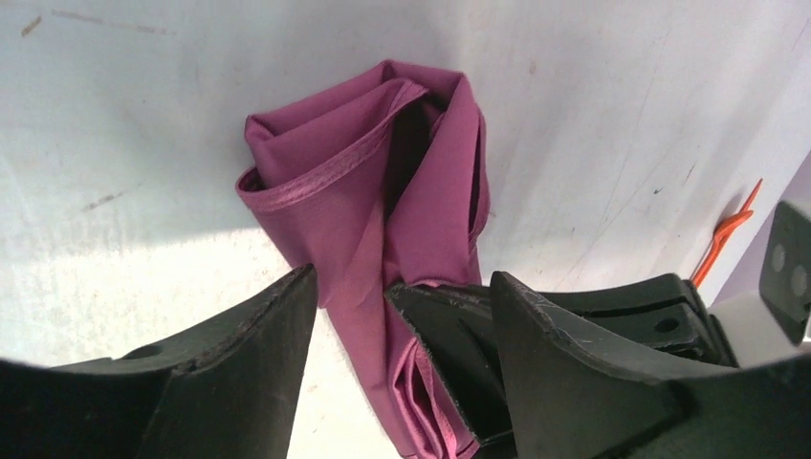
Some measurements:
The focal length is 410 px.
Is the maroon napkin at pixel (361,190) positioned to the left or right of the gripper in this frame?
left
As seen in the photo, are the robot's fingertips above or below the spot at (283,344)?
above
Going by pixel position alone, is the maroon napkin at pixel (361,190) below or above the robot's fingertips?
above
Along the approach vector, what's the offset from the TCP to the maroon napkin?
2.9 centimetres
